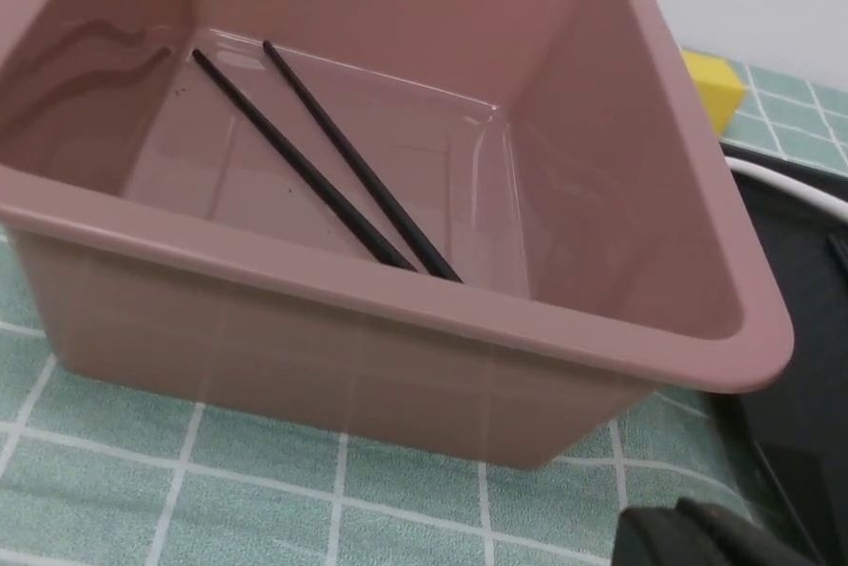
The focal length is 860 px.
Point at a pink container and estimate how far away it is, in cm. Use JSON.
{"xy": [515, 106], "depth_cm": 44.8}
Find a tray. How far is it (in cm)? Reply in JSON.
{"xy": [843, 432], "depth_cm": 33.9}
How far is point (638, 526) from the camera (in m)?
0.108
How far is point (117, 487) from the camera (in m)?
0.244
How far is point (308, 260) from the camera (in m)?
0.197
